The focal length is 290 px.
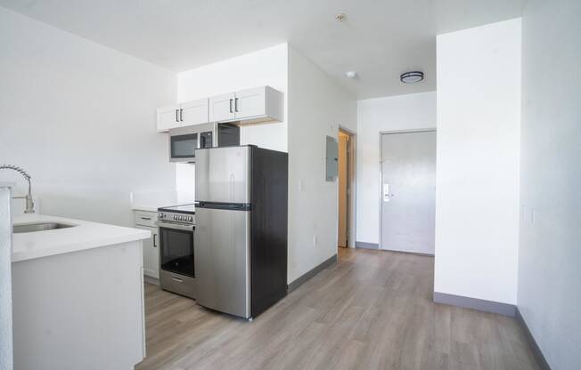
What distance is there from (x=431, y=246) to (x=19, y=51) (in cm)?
554

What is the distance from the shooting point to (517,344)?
211cm

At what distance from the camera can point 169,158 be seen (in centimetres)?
366

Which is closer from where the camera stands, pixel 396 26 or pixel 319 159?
pixel 396 26

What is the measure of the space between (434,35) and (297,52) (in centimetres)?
137

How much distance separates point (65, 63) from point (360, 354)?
3686 millimetres

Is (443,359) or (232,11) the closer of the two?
(443,359)

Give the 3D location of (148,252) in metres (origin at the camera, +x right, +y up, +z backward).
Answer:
(-1.61, -0.76, -3.25)

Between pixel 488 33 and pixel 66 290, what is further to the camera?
pixel 488 33

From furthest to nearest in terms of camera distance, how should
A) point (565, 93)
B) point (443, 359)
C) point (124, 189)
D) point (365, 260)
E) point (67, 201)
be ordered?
1. point (365, 260)
2. point (124, 189)
3. point (67, 201)
4. point (443, 359)
5. point (565, 93)

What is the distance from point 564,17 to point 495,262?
197cm

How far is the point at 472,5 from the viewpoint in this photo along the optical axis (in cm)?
232

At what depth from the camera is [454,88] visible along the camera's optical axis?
8.99 feet

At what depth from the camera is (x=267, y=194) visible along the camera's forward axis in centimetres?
266

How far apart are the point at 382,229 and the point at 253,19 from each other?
3.81 m

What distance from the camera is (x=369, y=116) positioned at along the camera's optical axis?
5008 mm

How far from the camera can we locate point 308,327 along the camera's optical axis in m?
2.35

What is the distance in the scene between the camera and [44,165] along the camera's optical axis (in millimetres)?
2670

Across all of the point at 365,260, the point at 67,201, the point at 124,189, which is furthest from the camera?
the point at 365,260

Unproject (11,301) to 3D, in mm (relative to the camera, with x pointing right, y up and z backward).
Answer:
(-963, -401, -990)

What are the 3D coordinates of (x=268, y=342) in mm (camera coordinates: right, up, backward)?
(-162, -1175, -2133)

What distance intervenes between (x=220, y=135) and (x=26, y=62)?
1.78 metres

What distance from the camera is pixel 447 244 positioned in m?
2.79
